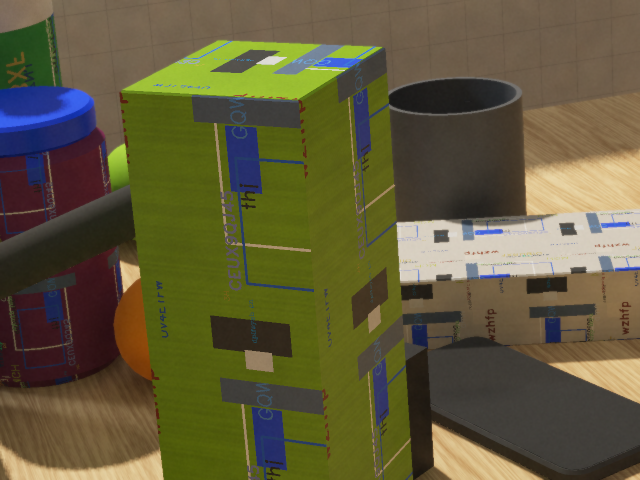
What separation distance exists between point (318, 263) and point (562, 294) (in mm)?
295

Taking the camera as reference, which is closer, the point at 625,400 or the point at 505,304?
the point at 625,400

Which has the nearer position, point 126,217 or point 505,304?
point 126,217

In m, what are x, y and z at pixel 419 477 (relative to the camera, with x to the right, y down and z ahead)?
(0.043, 0.103, 0.798)

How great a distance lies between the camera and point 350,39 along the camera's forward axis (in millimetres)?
1485

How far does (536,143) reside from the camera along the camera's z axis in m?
1.242

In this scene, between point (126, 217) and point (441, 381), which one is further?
point (441, 381)

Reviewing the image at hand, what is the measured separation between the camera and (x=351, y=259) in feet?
2.195

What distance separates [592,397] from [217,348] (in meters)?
0.238

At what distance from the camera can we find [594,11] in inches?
60.74

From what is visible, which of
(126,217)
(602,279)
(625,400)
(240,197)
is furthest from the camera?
(602,279)

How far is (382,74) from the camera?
68.1cm

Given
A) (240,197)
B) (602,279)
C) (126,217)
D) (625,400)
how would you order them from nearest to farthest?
1. (240,197)
2. (126,217)
3. (625,400)
4. (602,279)

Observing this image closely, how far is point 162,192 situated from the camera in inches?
25.84

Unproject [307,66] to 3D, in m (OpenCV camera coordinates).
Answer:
(-0.004, -0.062, 0.662)

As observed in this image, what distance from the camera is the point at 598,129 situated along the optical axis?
4.140 feet

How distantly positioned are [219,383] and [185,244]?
0.177 ft

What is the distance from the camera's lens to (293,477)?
674 mm

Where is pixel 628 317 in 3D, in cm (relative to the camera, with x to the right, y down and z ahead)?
(15.3, 3.8, 91.6)

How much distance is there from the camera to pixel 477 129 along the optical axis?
0.998m

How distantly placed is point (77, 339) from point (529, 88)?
0.722 m

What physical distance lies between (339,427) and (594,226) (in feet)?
1.101

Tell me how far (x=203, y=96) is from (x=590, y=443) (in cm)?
26.4
